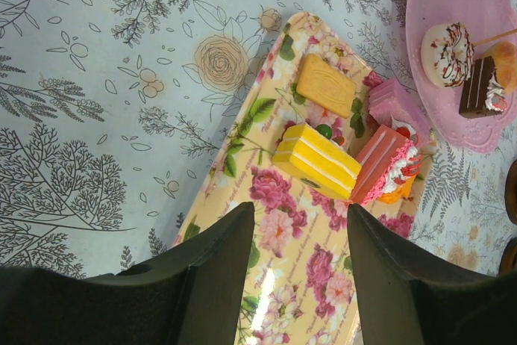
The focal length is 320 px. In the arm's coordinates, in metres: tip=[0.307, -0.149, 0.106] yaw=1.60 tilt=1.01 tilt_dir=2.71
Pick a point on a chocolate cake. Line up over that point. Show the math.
Chocolate cake: pixel (483, 102)
Where the gripper would land: (224, 194)
Gap right in the picture ≈ 0.300 m
Gap up in the picture ≈ 0.094 m
Picture right, in the arm's axes = (cos(yaw), sin(yaw)) = (cos(1.60), sin(1.60)) = (-0.029, 1.000)
Picture up, in the arm's axes = (-sin(yaw), cos(yaw)) = (-1.000, -0.029)
Move = gap right · picture right + gap up · picture up = 0.300 · (-0.029, 1.000) + 0.094 · (-1.000, -0.029) = (-0.103, 0.297) m
Goal = tip + move = (0.307, -0.149) + (-0.103, 0.297) = (0.204, 0.148) m
Distance to move = √((-0.103)² + 0.297²) = 0.314 m
Already lined up (within 0.02 m)? 0.314 ≥ 0.02, so no
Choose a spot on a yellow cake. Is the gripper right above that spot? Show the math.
Yellow cake: pixel (309, 157)
Where the gripper would land: (224, 194)
Gap right in the picture ≈ 0.054 m
Gap up in the picture ≈ 0.025 m
Picture right, in the arm's axes = (cos(yaw), sin(yaw)) = (cos(1.60), sin(1.60)) = (-0.029, 1.000)
Picture up, in the arm's axes = (-sin(yaw), cos(yaw)) = (-1.000, -0.029)
Move = gap right · picture right + gap up · picture up = 0.054 · (-0.029, 1.000) + 0.025 · (-1.000, -0.029) = (-0.027, 0.053) m
Goal = tip + move = (0.307, -0.149) + (-0.027, 0.053) = (0.280, -0.096) m
Distance to move = √((-0.027)² + 0.053²) = 0.059 m
Lined up (within 0.02 m)? 0.059 ≥ 0.02, so no
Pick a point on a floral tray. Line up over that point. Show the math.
Floral tray: pixel (298, 307)
Where the gripper would land: (224, 194)
Gap right in the picture ≈ 0.064 m
Gap up in the picture ≈ -0.097 m
Picture right, in the arm's axes = (cos(yaw), sin(yaw)) = (cos(1.60), sin(1.60)) = (-0.029, 1.000)
Picture up, in the arm's axes = (-sin(yaw), cos(yaw)) = (-1.000, -0.029)
Move = gap right · picture right + gap up · picture up = 0.064 · (-0.029, 1.000) + (-0.097) · (-1.000, -0.029) = (0.095, 0.067) m
Goal = tip + move = (0.307, -0.149) + (0.095, 0.067) = (0.402, -0.082) m
Distance to move = √(0.095² + 0.067²) = 0.116 m
Already lined up (within 0.02 m)? 0.116 ≥ 0.02, so no
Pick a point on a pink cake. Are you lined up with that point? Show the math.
Pink cake: pixel (391, 102)
Where the gripper would land: (224, 194)
Gap right in the picture ≈ 0.135 m
Gap up in the picture ≈ 0.074 m
Picture right, in the arm's axes = (cos(yaw), sin(yaw)) = (cos(1.60), sin(1.60)) = (-0.029, 1.000)
Picture up, in the arm's axes = (-sin(yaw), cos(yaw)) = (-1.000, -0.029)
Move = gap right · picture right + gap up · picture up = 0.135 · (-0.029, 1.000) + 0.074 · (-1.000, -0.029) = (-0.078, 0.133) m
Goal = tip + move = (0.307, -0.149) + (-0.078, 0.133) = (0.229, -0.016) m
Distance to move = √((-0.078)² + 0.133²) = 0.154 m
Lined up (within 0.02 m)? 0.154 ≥ 0.02, so no
